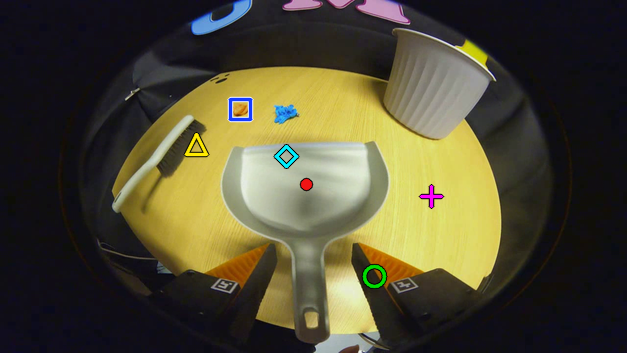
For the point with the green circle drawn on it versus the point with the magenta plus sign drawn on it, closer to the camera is the point with the green circle drawn on it.
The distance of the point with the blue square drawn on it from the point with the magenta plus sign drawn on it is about 16 inches.
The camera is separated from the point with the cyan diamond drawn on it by 8 inches.
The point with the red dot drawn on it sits 8 inches from the camera.
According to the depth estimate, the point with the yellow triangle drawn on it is 10 inches from the camera.
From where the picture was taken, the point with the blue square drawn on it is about 11 inches away.
